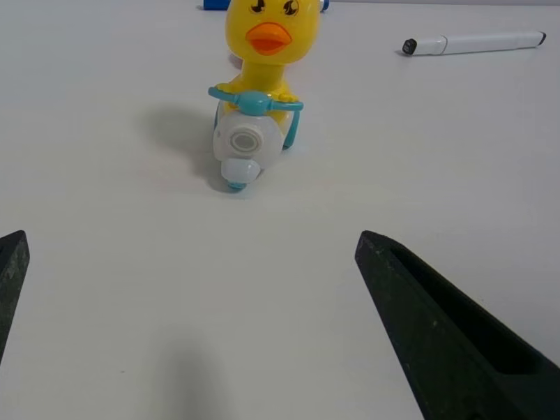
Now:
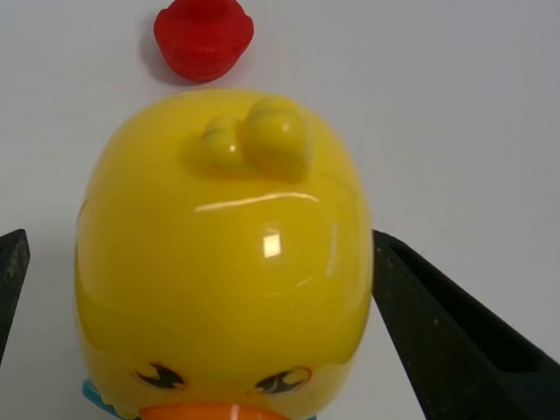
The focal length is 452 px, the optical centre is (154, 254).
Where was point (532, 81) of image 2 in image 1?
[449, 93]
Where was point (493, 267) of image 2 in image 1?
[412, 145]
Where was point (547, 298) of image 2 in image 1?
[440, 158]
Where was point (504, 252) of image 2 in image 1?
[420, 142]
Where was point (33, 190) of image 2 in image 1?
[170, 93]
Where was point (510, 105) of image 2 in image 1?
[434, 99]
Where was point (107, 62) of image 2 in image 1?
[214, 60]
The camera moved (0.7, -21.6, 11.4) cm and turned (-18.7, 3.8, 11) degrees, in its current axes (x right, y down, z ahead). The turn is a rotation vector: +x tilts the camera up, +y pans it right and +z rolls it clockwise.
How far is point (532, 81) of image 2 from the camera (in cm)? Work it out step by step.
Same point in image 1: (449, 93)
Lens distortion: small
Corrected for the turn = (449, 93) rotated by (18.7, -3.8, -11) degrees = (409, -156)
Disparity in y = -156 - 81 = -237 px
Pixels from centre = -156 - 254 = -410 px
Depth = (focal length × move down - pixels from centre × move ahead) / disparity = (452 × (-21.6) - (-410) × 11.4) / (-237) = (-9763.2 - (-4674)) / (-237) = -5089.2 / (-237) = 21.5 cm
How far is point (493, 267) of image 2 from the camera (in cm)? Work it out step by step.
Same point in image 1: (412, 145)
Lens distortion: small
Corrected for the turn = (412, 145) rotated by (18.7, -3.8, -11) degrees = (369, -77)
Disparity in y = -77 - 267 = -344 px
Pixels from centre = -77 - 254 = -331 px
Depth = (focal length × move down - pixels from centre × move ahead) / disparity = (452 × (-21.6) - (-331) × 11.4) / (-344) = (-9763.2 - (-3773.4)) / (-344) = -5989.8 / (-344) = 17.4 cm
